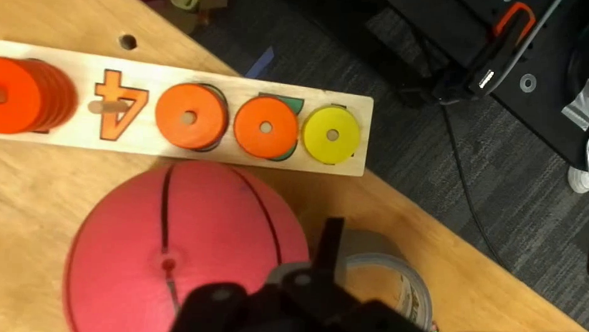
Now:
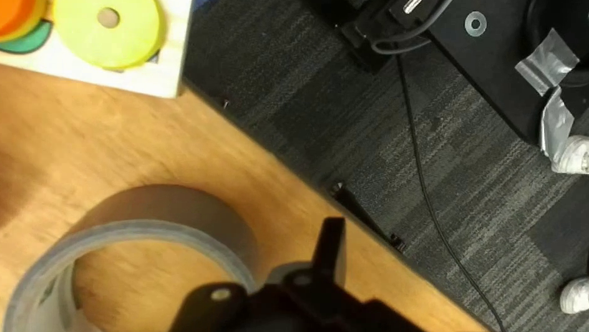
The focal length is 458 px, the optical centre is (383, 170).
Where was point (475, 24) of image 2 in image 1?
[527, 83]
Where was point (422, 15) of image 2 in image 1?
[490, 84]
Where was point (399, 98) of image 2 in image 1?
[441, 127]
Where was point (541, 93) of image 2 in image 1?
[584, 129]
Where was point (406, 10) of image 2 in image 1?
[481, 86]
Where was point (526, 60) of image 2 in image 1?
[570, 105]
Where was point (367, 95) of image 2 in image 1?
[412, 127]
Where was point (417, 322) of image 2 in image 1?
[517, 312]
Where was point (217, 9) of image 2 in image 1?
[278, 69]
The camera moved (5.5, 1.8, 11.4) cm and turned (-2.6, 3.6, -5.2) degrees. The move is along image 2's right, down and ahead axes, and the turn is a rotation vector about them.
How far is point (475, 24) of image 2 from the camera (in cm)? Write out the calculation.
In image 1: (527, 83)
Lens distortion: small
With the camera's turn undone = (527, 83) rotated by (2.6, -3.6, 5.2) degrees = (505, 75)
Disparity in y = 75 − 24 = 51 px
Pixels from centre = 75 − 170 = -95 px
Depth = (focal length × move down − pixels from centre × move ahead) ÷ disparity = (458 × 1.8 − (-95) × 11.4) ÷ 51 = (824.4 − (-1083)) ÷ 51 = 1907.4 ÷ 51 = 37.4 cm
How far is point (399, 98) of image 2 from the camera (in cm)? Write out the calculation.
In image 1: (441, 127)
Lens distortion: small
With the camera's turn undone = (441, 127) rotated by (2.6, -3.6, 5.2) degrees = (417, 110)
Disparity in x = 417 − 399 = 18 px
Pixels from centre = 417 − 383 = 34 px
Depth = (focal length × move right − pixels from centre × move ahead) ÷ disparity = (458 × 5.5 − 34 × 11.4) ÷ 18 = (2519 − 387.6) ÷ 18 = 2131.4 ÷ 18 = 118.4 cm
